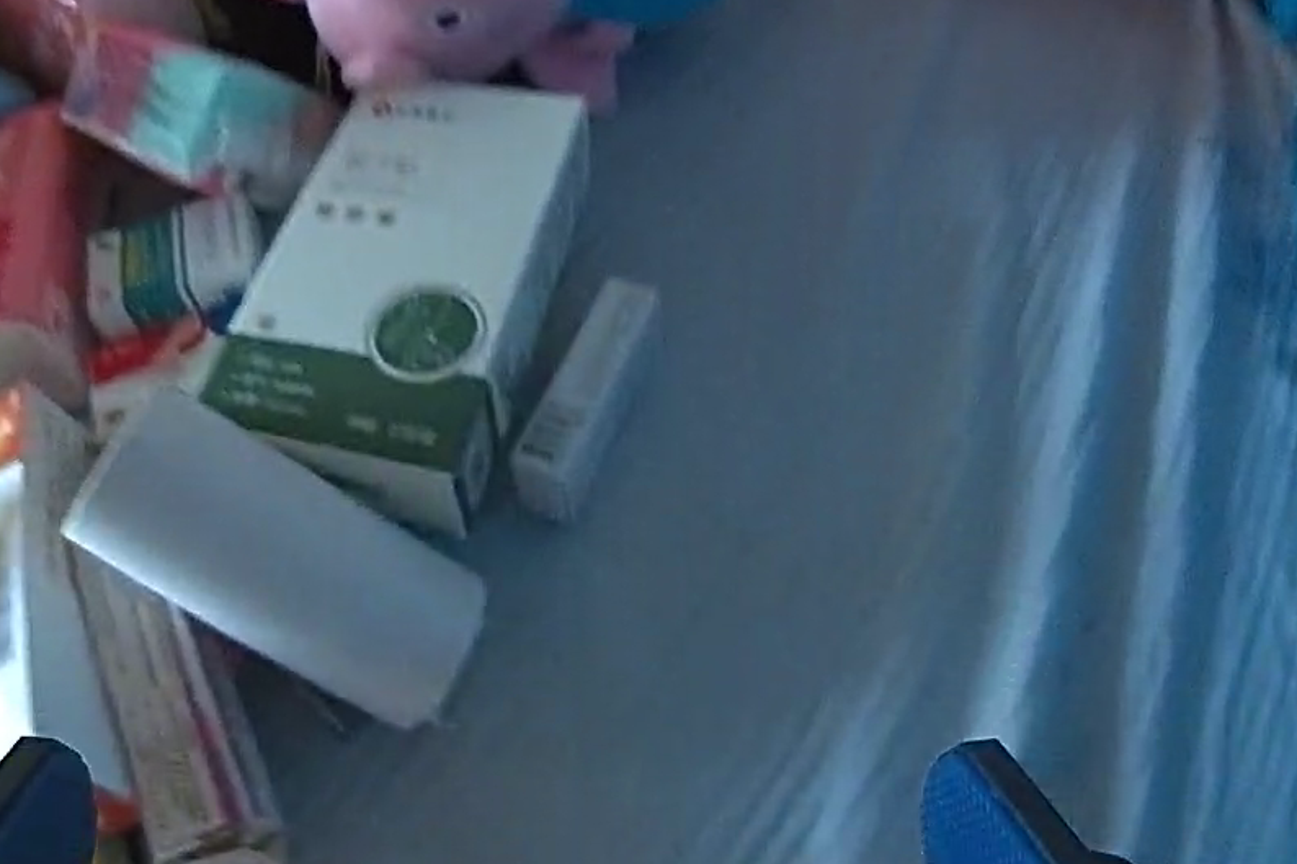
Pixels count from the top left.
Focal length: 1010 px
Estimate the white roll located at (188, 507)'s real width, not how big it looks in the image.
Approximately 43 mm.
